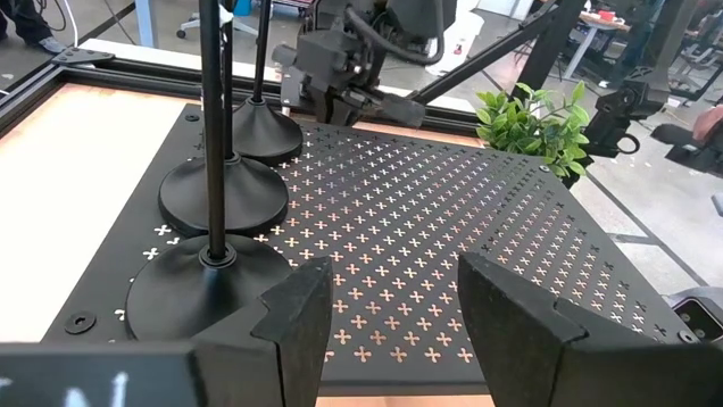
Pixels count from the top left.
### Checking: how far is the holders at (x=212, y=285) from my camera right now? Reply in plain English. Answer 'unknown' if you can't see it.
It's 0.139 m away.

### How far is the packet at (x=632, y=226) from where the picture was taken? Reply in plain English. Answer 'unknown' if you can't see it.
unknown

